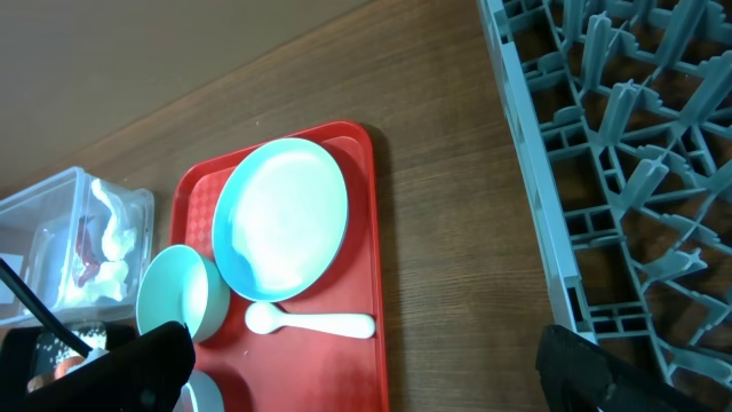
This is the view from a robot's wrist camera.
Relative to the photo, should the pale blue plate near [280, 216] be pushed down or up so it arrives at the tray near [295, 370]? down
Is the pale blue plate near [280, 216] to the right of the fingers? Yes or no? no
Relative to the gripper, is the tray near [295, 370] positioned on the left or the right in this image? left
